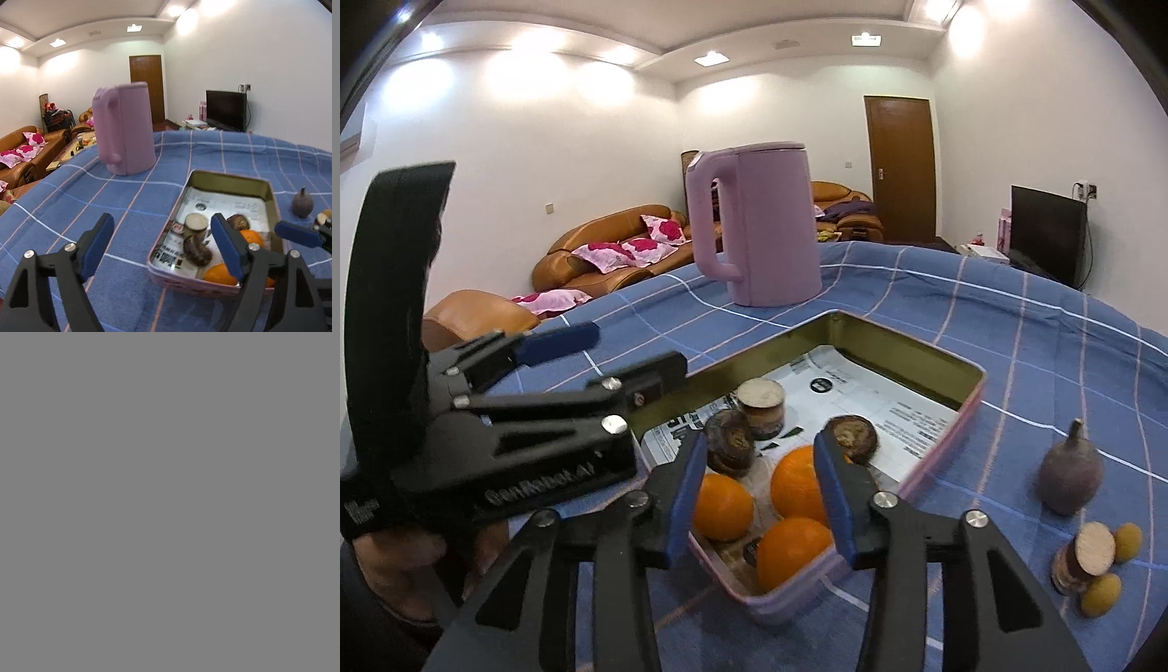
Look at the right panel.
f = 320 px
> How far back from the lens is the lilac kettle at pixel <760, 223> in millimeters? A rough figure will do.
363 mm.
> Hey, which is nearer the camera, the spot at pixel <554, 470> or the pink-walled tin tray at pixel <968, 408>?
The spot at pixel <554, 470>.
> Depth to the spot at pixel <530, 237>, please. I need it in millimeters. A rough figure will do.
1995 mm.
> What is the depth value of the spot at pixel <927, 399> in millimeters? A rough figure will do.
219 mm.
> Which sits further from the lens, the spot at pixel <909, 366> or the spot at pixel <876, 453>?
The spot at pixel <909, 366>.
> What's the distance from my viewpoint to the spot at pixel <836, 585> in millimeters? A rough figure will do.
121 mm.
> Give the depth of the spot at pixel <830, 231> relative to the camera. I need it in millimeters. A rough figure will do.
2703 mm.
